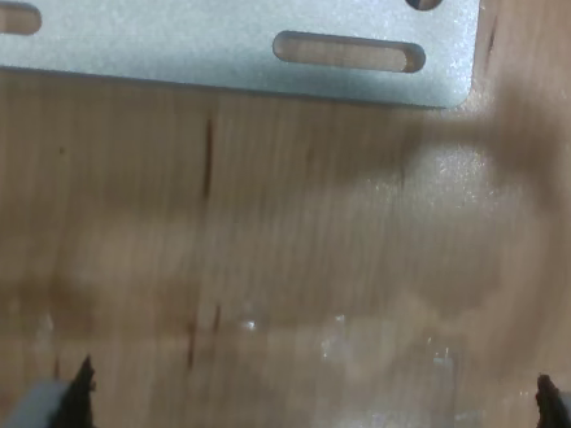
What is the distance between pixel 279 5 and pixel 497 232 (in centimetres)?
6.7

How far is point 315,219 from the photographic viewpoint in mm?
167

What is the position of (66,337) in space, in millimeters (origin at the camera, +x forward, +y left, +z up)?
(167, 45, -26)

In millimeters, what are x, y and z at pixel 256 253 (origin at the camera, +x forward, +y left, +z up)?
(167, 6, -8)

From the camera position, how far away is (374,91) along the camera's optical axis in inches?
6.28

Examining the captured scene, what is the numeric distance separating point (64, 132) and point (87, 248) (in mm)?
24

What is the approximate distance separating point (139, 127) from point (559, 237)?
0.09 m

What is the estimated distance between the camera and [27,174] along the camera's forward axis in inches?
6.39

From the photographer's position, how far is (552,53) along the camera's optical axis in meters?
0.17

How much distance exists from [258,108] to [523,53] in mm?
57

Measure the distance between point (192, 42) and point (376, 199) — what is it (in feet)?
0.16

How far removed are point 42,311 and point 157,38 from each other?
0.06 m

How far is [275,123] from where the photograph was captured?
0.16 metres

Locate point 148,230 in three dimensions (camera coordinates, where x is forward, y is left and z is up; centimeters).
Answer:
(16.5, 2.8, -0.3)

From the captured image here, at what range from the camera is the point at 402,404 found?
0.568 feet

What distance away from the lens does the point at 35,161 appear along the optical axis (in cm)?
16.2

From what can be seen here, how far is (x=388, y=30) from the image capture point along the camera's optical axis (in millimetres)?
158

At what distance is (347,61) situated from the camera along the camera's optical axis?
0.16 meters
